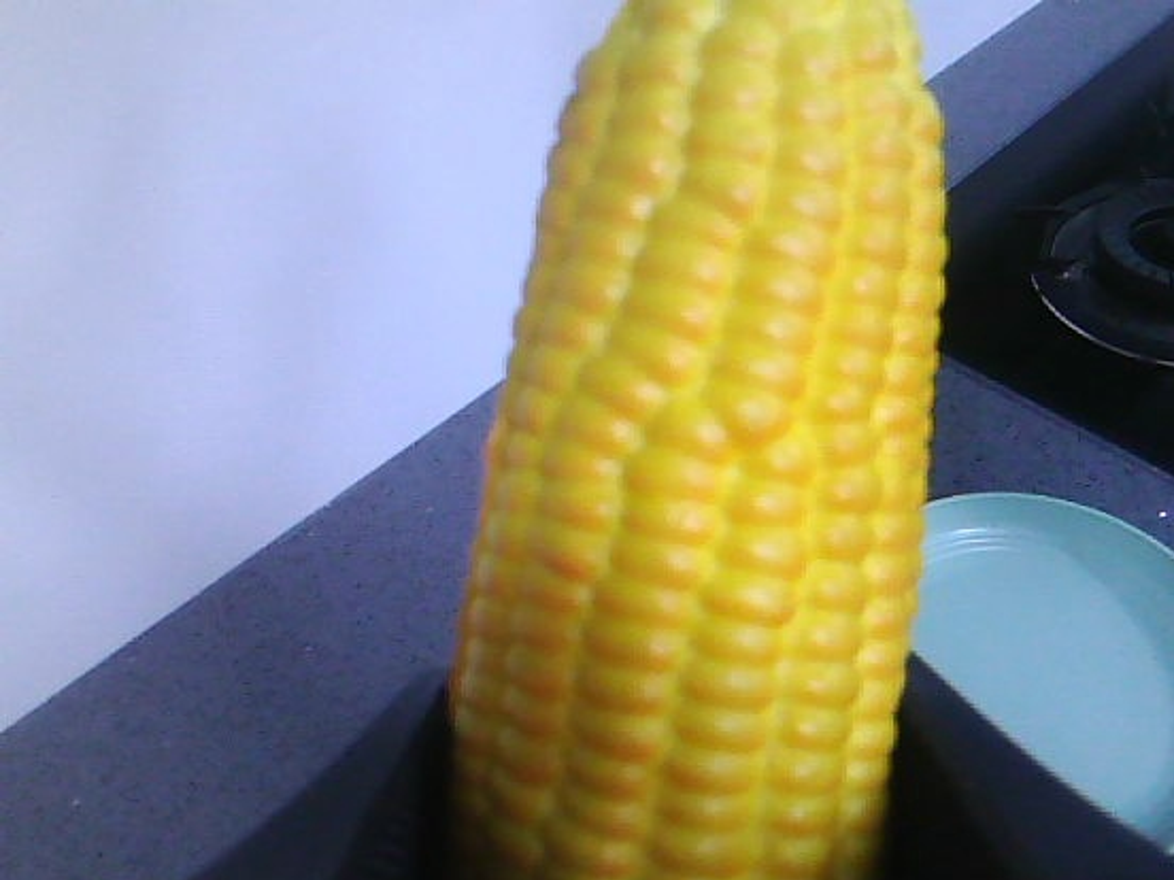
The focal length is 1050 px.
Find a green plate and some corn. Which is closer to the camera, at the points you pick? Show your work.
Green plate: pixel (1066, 621), depth ≈ 52.5 cm
Corn: pixel (692, 600), depth ≈ 9.1 cm
Comparison: 9.1 < 52.5
Answer: corn
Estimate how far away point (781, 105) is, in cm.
9.3
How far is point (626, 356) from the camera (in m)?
0.093
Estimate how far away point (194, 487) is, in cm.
56.2
